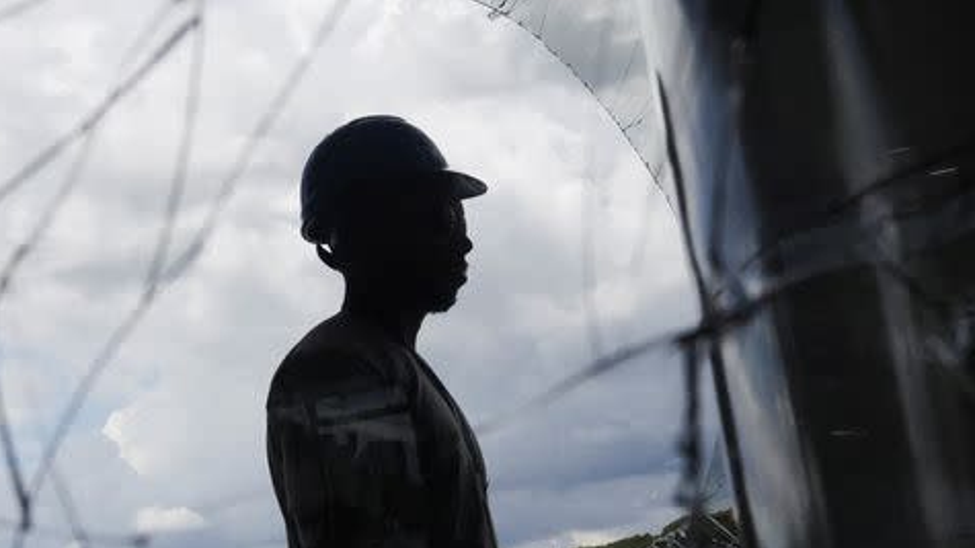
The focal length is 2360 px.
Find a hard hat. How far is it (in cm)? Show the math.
Pixel: (372, 169)
Opposite edges: (300, 185), (442, 152)
Size in pixels = √((442 − 300)² + (185 − 152)²) = 146 px
Real size ≈ 22.0 cm
Distance = focal length × real size ÷ size in pixels = 2360 × 22.0 ÷ 146 = 355.6 cm
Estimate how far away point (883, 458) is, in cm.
203.2
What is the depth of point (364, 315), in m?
3.389
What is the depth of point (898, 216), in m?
1.989
